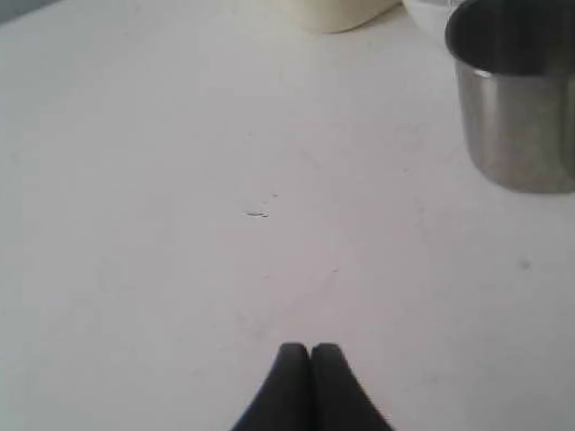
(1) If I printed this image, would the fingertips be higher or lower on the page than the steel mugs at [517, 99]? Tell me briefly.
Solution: The fingertips are lower in the image.
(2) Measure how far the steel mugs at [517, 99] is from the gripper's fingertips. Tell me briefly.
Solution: The steel mugs at [517, 99] is 0.156 m away.
